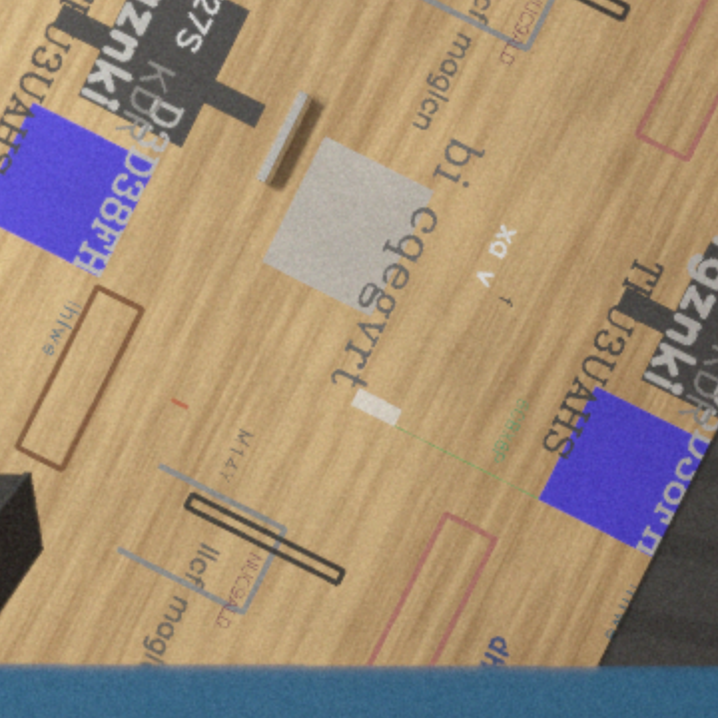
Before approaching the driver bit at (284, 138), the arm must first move 5 cm to the left and 2 cm up.
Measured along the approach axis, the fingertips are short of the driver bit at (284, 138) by 18 cm.
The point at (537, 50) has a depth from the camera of 30 cm.
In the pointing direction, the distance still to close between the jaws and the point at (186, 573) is 14 cm.
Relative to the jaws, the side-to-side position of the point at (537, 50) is 3 cm to the right.
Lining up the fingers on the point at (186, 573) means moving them 8 cm to the left and 11 cm down.
